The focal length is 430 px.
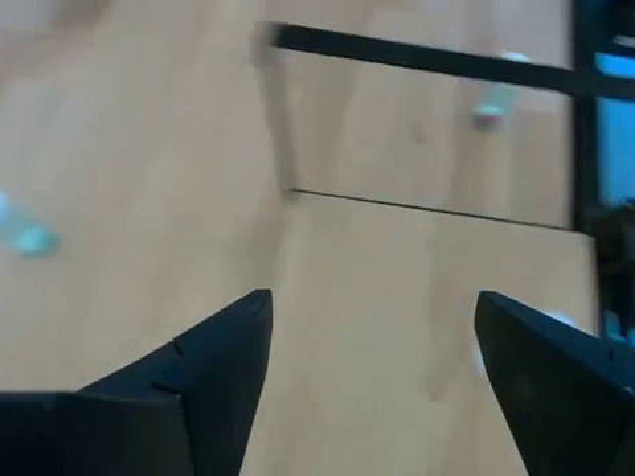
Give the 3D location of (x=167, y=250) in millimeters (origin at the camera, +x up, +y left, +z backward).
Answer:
(-9, 110, -320)

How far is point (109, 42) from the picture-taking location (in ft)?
1.280

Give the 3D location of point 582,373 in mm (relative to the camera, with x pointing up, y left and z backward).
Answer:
(-22, -42, -66)

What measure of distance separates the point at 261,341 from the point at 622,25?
697 millimetres

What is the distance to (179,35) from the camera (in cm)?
39.4

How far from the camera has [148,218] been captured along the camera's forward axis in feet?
1.080

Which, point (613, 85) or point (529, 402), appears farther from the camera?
point (613, 85)

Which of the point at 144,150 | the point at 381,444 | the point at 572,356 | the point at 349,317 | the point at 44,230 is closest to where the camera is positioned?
the point at 572,356

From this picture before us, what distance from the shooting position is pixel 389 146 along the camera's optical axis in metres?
0.353

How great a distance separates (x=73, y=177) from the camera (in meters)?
0.341

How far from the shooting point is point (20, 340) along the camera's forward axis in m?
0.296

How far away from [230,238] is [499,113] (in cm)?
25.1

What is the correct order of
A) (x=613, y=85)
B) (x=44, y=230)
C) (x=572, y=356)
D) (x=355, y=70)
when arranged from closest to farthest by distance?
(x=572, y=356) < (x=613, y=85) < (x=44, y=230) < (x=355, y=70)

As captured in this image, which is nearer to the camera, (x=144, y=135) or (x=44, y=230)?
(x=44, y=230)

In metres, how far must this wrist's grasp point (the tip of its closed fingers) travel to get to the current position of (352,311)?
0.151

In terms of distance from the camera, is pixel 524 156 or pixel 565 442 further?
pixel 524 156

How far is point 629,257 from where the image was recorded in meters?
0.261

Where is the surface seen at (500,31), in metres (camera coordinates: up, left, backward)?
(0.198, -0.175, -0.401)

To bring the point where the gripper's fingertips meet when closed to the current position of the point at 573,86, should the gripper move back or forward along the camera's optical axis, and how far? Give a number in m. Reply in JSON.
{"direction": "forward", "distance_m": 0.042}

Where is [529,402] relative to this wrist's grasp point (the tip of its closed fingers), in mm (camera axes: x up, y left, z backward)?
(-12, -27, 28)

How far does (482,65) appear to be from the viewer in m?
0.154

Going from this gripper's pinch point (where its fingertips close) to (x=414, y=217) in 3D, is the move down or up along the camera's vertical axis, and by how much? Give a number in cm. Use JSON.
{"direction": "up", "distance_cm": 3.3}

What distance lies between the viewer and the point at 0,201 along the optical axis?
270 millimetres

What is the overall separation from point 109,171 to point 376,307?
9.34 inches

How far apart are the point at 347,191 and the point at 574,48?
0.269 metres

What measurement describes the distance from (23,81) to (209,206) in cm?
20.6

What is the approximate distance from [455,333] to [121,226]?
0.822 feet
